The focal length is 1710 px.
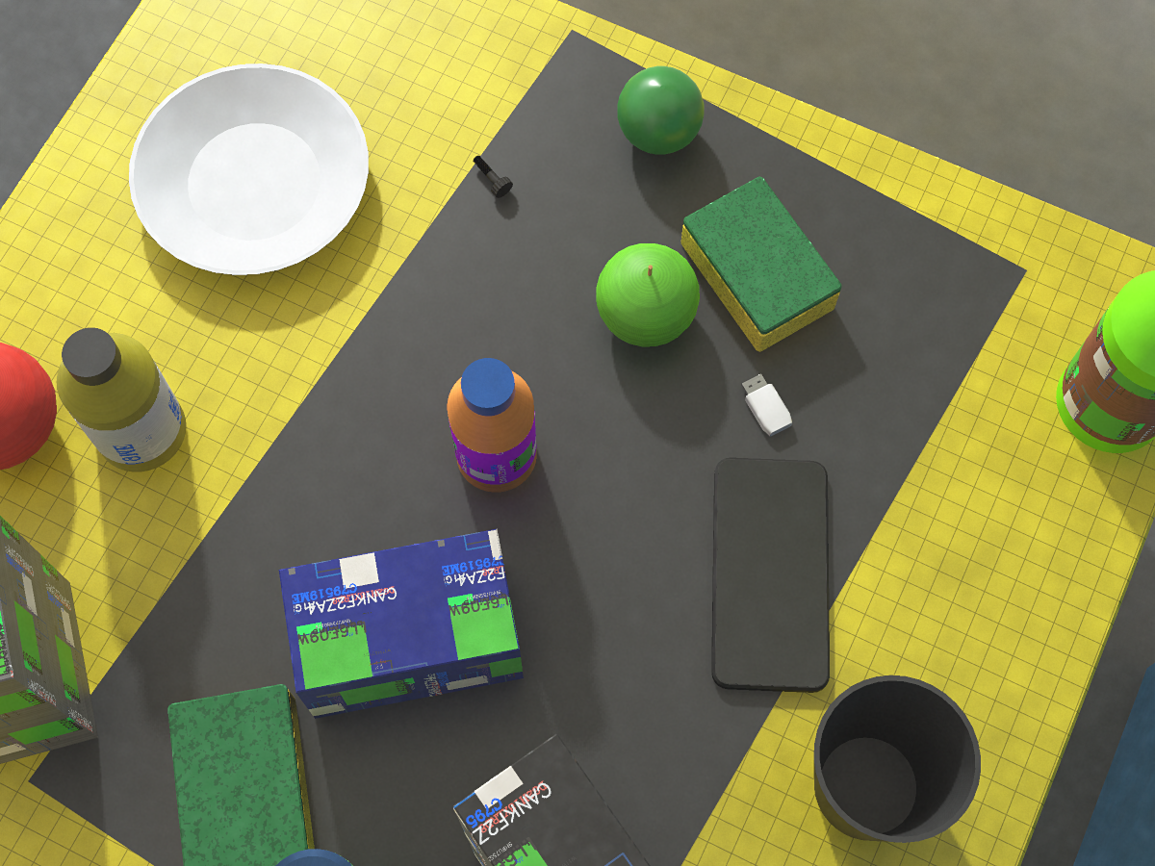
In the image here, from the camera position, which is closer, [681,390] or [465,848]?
[465,848]

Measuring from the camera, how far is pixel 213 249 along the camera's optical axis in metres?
1.101

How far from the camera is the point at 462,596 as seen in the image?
0.957 meters

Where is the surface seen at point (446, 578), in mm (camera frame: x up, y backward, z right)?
(-82, -960, -74)

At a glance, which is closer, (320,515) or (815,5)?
(320,515)

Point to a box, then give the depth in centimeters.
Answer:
(400, 624), 95.1 centimeters

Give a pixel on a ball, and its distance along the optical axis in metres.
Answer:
(660, 110), 1.090 metres

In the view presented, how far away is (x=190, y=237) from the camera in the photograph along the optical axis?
110.4 centimetres

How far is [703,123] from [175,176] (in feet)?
1.150

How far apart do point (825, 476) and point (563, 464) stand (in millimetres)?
161

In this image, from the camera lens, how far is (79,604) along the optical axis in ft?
3.384

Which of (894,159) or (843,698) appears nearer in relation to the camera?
(843,698)

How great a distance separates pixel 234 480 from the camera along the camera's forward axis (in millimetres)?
1059

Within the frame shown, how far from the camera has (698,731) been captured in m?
1.005

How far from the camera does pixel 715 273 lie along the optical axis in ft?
3.549

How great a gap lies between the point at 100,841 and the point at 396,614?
0.722 ft

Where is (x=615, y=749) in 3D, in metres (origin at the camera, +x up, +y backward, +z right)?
(-0.185, -1.002, 0.022)

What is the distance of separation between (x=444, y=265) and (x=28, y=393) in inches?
10.66

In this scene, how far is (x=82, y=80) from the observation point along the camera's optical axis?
6.816 ft
